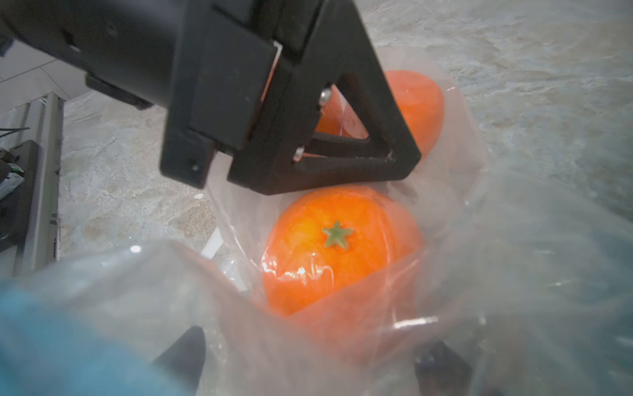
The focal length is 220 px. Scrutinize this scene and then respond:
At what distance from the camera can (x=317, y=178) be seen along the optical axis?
0.336ft

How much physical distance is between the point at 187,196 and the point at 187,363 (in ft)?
0.564

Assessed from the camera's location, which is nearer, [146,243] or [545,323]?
[545,323]

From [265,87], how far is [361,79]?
36 millimetres

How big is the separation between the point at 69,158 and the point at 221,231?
0.967 feet

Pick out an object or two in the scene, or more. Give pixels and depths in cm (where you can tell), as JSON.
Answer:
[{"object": "blurred blue zip strip", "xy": [51, 336]}, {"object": "orange", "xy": [343, 246], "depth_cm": 9.7}]

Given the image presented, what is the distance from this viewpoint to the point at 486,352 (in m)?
0.115

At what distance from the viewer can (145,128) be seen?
1.039 ft

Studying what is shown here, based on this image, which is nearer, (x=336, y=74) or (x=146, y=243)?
(x=336, y=74)

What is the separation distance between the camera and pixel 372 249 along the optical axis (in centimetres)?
9.8

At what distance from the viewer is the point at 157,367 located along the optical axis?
0.232ft

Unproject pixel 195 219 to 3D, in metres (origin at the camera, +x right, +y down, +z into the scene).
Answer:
(-0.101, 0.009, 0.201)

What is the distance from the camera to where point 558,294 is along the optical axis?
0.401ft

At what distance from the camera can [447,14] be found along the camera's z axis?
352 millimetres

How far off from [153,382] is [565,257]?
0.210 meters

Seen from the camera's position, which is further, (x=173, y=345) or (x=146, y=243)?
(x=146, y=243)

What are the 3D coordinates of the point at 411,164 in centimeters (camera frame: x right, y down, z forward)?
(5.6, -2.2, 11.9)

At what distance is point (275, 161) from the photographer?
86mm
